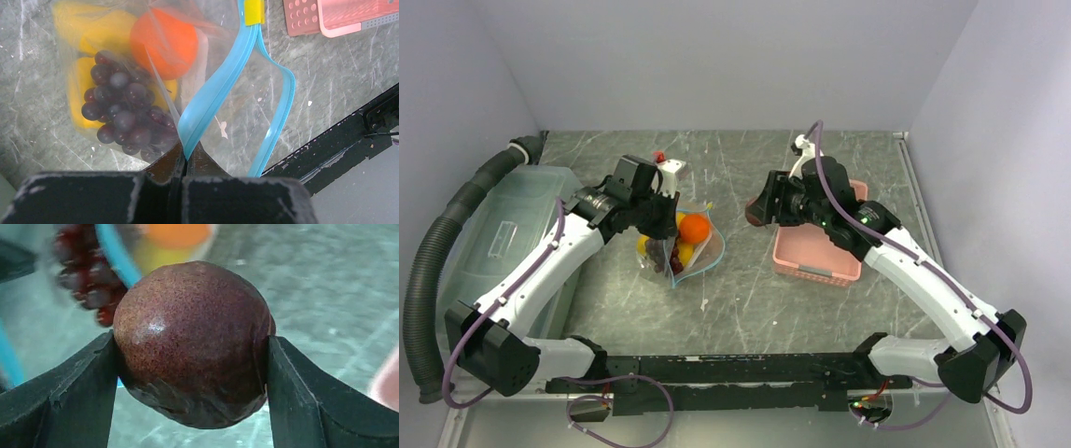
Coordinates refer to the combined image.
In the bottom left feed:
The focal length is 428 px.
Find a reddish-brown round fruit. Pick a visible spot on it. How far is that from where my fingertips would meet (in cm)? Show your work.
Where the fingertips would meet: at (195, 343), depth ≈ 14.9 cm
Reddish-brown round fruit: at (193, 351), depth ≈ 13.0 cm
Ahead = object depth - fingertip depth = 13.0 - 14.9 = -1.9 cm
Right of the fingertips ≈ 0.0 cm
Down from the fingertips ≈ 0.0 cm
Distance = √(ahead² + right² + down²) = √((-1.9)² + 0.0² + 0.0²) = 1.9 cm
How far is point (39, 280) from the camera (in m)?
0.561
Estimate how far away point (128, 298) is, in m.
0.144
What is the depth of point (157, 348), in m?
0.131
